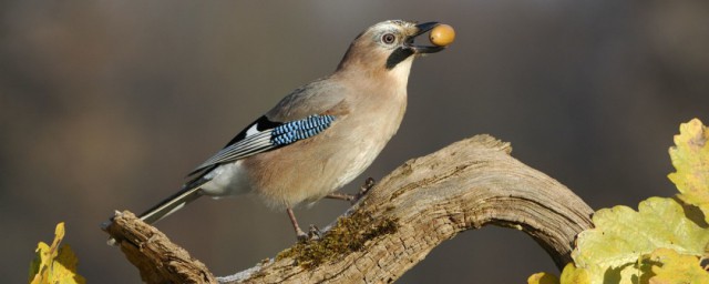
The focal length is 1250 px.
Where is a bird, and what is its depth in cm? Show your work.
Position in the image: (315, 129)
Edge pixels: (146, 222), (437, 24)
Size in the image = √((437 - 146)² + (222 - 24)²) = 352 px
True size ≈ 30.5 cm
Depth = focal length × true size / size in the image = 1250 × 30.5 / 352 = 108.3 cm
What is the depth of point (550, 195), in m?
0.809
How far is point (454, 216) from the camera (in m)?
0.804
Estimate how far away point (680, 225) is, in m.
0.683
